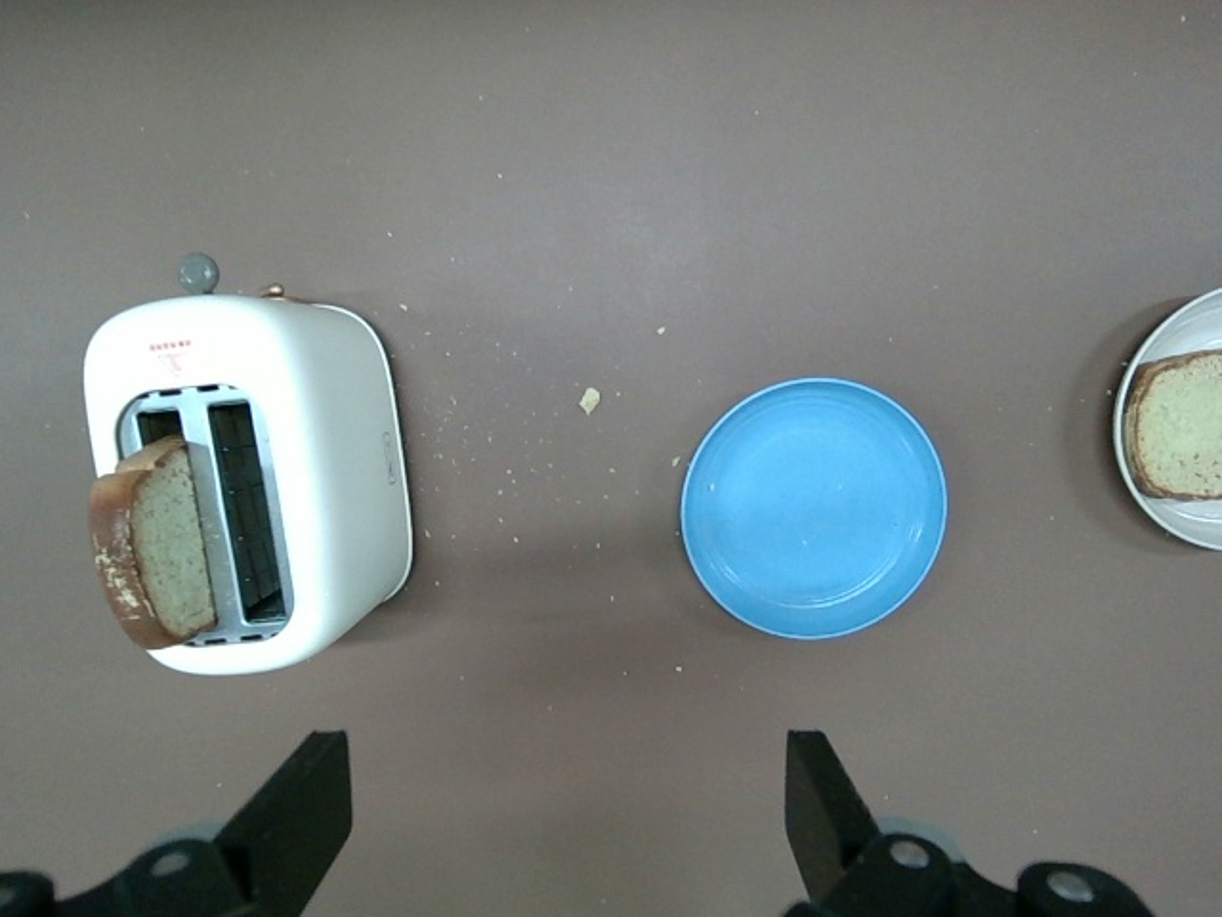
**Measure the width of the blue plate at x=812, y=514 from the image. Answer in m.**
0.197 m

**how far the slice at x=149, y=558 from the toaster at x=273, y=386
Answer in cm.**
10.9 cm

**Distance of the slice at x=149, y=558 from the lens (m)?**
0.375 m

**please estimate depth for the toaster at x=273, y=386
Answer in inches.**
16.1 in

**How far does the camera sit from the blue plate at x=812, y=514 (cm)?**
56.9 cm

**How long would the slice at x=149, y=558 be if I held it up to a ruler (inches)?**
4.0 in

